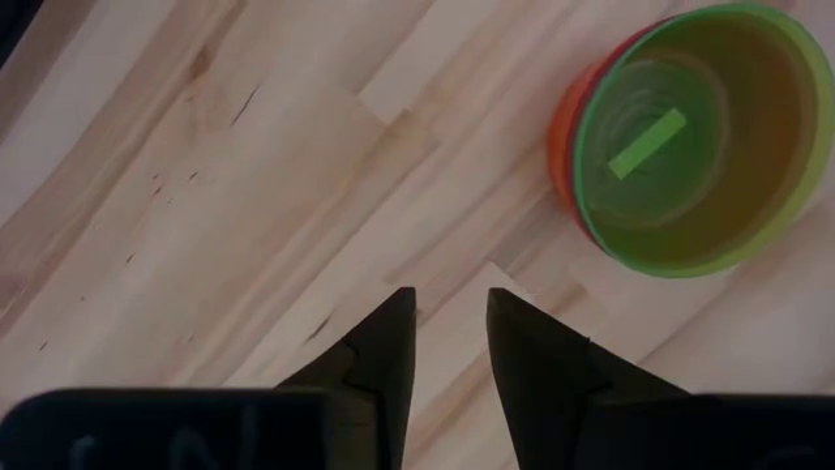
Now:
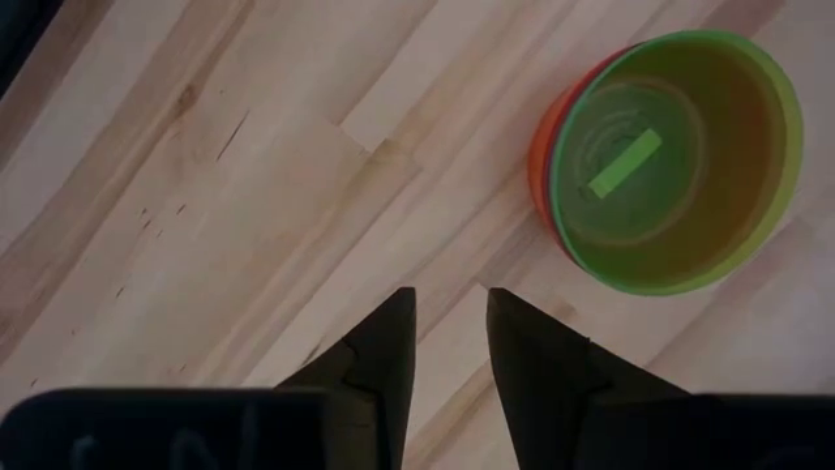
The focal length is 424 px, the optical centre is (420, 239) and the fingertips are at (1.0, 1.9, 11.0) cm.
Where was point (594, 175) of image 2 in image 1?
[614, 154]
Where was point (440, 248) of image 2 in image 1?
[453, 226]
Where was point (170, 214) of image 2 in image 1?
[181, 181]
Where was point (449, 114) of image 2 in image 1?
[469, 87]
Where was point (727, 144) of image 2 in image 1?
[753, 124]
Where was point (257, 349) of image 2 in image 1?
[267, 319]
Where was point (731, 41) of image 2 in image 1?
[766, 15]
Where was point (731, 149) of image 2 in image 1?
[757, 130]
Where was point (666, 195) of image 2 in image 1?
[687, 177]
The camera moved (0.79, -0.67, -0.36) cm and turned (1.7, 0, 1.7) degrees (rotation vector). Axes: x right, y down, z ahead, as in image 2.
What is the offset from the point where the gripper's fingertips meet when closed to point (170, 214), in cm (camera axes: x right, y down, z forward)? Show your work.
Match in image 1: (181, 181)
Lens distortion: small
Corrected for the turn = (181, 181) rotated by (-1.7, 0, -1.7) degrees = (180, 201)
Disparity in y = 201 − 214 = -13 px
Pixels from centre = 201 − 239 = -38 px
Depth = (focal length × move down − pixels from centre × move ahead) ÷ disparity = (424 × (-0.67) − (-38) × (-0.36)) ÷ (-13) = (-284.08 − 13.68) ÷ (-13) = -297.76 ÷ (-13) = 22.9 cm
Right of the camera = (x − centre x) × depth ÷ focal length = (170 − 420) × 22.9 ÷ 424 = -13.5 cm
Down from the camera = (y − centre y) × depth ÷ focal length = (214 − 239) × 22.9 ÷ 424 = -1.4 cm
Offset = (right, down, depth) − fingertips = (-13.5, -1.4, 22.9) − (1.0, 1.9, 11.0) = (-14.5, -3.3, 11.9) cm
Would the fingertips close on that exact spot? no
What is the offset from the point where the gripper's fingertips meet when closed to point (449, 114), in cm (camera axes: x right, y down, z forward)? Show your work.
Match in image 1: (469, 87)
Lens distortion: small
Corrected for the turn = (469, 87) rotated by (-1.7, 0, -1.7) degrees = (464, 100)
Disparity in x = 464 − 449 = 15 px
Pixels from centre = 464 − 420 = 44 px
Depth = (focal length × move right − pixels from centre × move ahead) ÷ disparity = (424 × 0.79 − 44 × (-0.36)) ÷ 15 = (334.96 − (-15.84)) ÷ 15 = 350.8 ÷ 15 = 23.4 cm
Right of the camera = (x − centre x) × depth ÷ focal length = (449 − 420) × 23.4 ÷ 424 = 1.6 cm
Down from the camera = (y − centre y) × depth ÷ focal length = (114 − 239) × 23.4 ÷ 424 = -6.9 cm
Offset = (right, down, depth) − fingertips = (1.6, -6.9, 23.4) − (1.0, 1.9, 11.0) = (0.6, -8.8, 12.4) cm
Would the fingertips close on that exact spot? no
